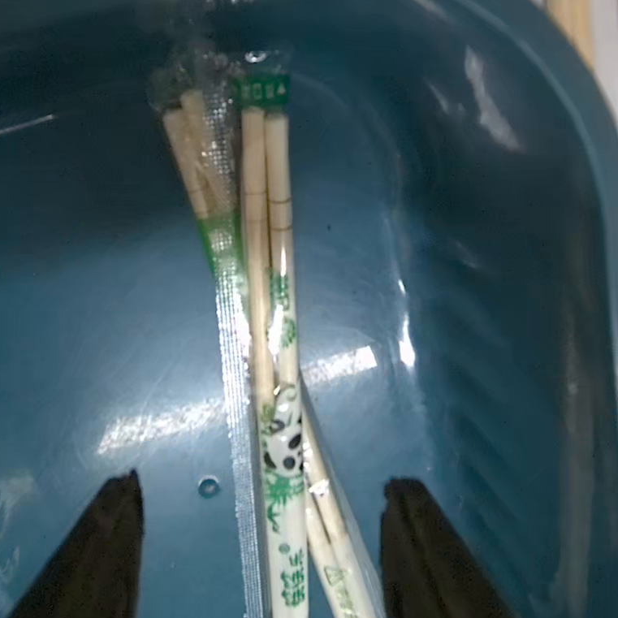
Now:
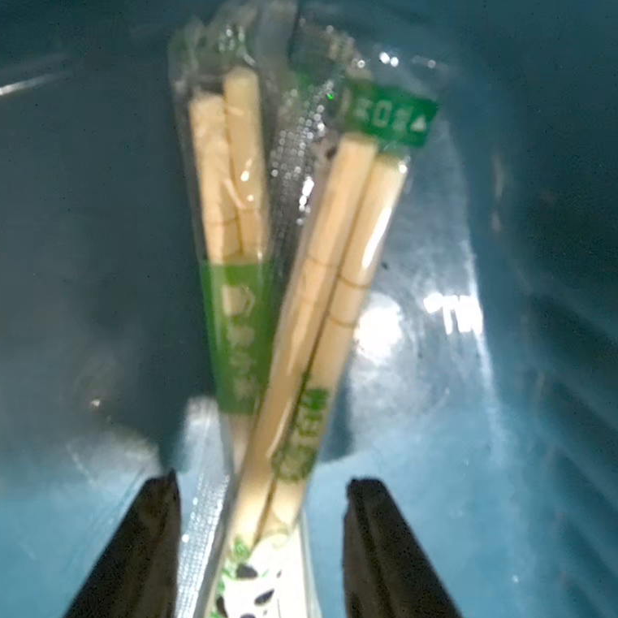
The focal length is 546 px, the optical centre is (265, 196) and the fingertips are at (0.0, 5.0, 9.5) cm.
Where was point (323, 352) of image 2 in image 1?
[274, 251]
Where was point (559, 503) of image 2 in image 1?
[456, 446]
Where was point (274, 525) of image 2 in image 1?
[283, 380]
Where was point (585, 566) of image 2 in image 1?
[475, 487]
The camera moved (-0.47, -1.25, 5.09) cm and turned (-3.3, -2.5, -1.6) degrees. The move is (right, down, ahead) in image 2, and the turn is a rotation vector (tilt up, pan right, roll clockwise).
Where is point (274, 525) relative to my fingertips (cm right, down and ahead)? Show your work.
In image 1: (283, 380)
Lens distortion: small
With the camera's turn undone = (283, 380) rotated by (3.3, 2.5, 1.6) degrees = (302, 347)
Disparity in y = 347 − 525 = -178 px
Pixels from centre = 347 − 196 = 151 px
Depth = (focal length × move down − pixels from centre × move ahead) ÷ disparity = (546 × (-1.25) − 151 × 5.09) ÷ (-178) = (-682.5 − 768.59) ÷ (-178) = -1451.09 ÷ (-178) = 8.2 cm
Right of the camera ≈ 0.1 cm
Down from the camera ≈ 4.6 cm
Offset = (right, down, depth) − fingertips = (0.1, 4.6, 8.2) − (0.0, 5.0, 9.5) = (0.1, -0.4, -1.3) cm
Between the fingers? maybe
